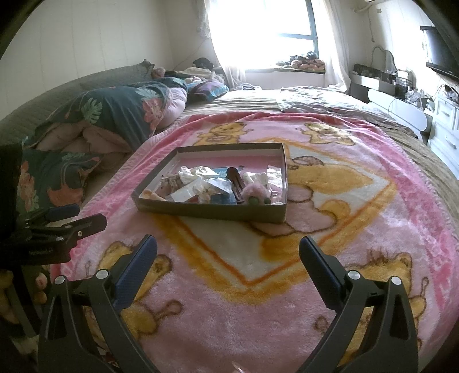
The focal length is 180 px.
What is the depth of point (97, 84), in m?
1.06
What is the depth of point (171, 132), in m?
0.69
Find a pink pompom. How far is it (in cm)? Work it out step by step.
Location: (254, 189)
Edge pixels: (246, 185), (263, 202)
Apparent span = sqrt((263 - 246)**2 + (202 - 185)**2) = 24 px
Physical span ~ 3.7 cm
Distance = focal length * physical span / apparent span = 180 * 3.7 / 24 = 27.8 cm
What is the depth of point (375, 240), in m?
0.20
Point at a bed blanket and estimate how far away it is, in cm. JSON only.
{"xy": [227, 291], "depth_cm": 18.7}
